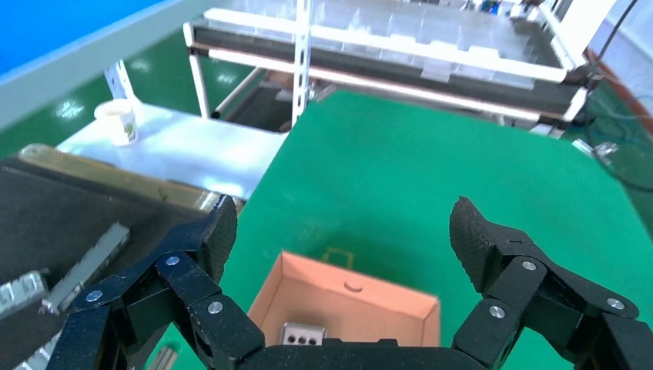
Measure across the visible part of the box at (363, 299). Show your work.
Physical span ≈ 19.1 cm
Edges: (255, 299), (437, 299)
Span in the image = 437 − 255 = 182 px
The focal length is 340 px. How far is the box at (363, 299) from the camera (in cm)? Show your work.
Depth = focal length × physical span / span in the image = 340 × 19.1 / 182 = 35.7 cm
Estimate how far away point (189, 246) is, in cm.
11.6
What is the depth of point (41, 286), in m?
0.436
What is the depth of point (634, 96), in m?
2.503
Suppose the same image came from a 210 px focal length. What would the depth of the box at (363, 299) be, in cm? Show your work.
Depth = focal length × physical span / span in the image = 210 × 19.1 / 182 = 22.0 cm
